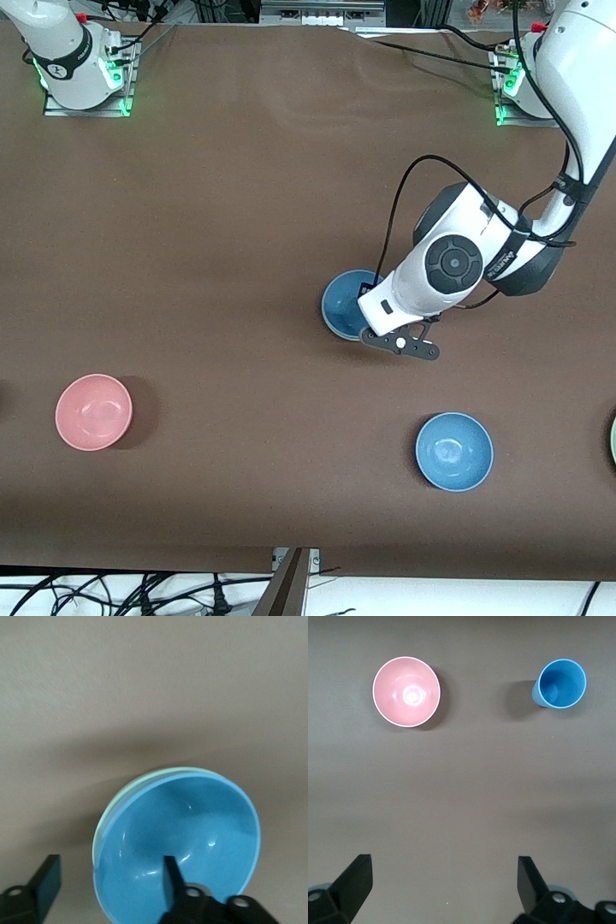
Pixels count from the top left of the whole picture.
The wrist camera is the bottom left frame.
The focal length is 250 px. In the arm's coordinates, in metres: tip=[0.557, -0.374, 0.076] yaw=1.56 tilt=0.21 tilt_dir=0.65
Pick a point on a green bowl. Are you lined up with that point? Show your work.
Green bowl: pixel (104, 815)
Spot straight below the gripper: (107, 828)
Gap right in the picture ≈ -0.002 m
Gap up in the picture ≈ 0.021 m
Picture right, in the arm's axes = (cos(yaw), sin(yaw)) = (cos(1.56), sin(1.56)) = (0.011, 1.000)
Picture up, in the arm's axes = (-sin(yaw), cos(yaw)) = (-1.000, 0.011)
Move = gap right × picture right + gap up × picture up = -0.002 × (0.011, 1.000) + 0.021 × (-1.000, 0.011) = (-0.021, -0.002) m
New position = tip + move = (0.557, -0.374) + (-0.021, -0.002) = (0.536, -0.376) m
Length of the move = √((-0.021)² + (-0.002)²) = 0.021 m
Lined up (within 0.02 m)? 0.021 ≥ 0.02, so no
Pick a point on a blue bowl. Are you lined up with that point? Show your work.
Blue bowl: pixel (189, 840)
Spot straight below the gripper: (107, 828)
Gap right in the picture ≈ 0.077 m
Gap up in the picture ≈ -0.021 m
Picture right, in the arm's axes = (cos(yaw), sin(yaw)) = (cos(1.56), sin(1.56)) = (0.011, 1.000)
Picture up, in the arm's axes = (-sin(yaw), cos(yaw)) = (-1.000, 0.011)
Move = gap right × picture right + gap up × picture up = 0.077 × (0.011, 1.000) + (-0.021) × (-1.000, 0.011) = (0.022, 0.077) m
New position = tip + move = (0.557, -0.374) + (0.022, 0.077) = (0.579, -0.297) m
Length of the move = √(0.022² + 0.077²) = 0.080 m
Lined up (within 0.02 m)? 0.080 ≥ 0.02, so no
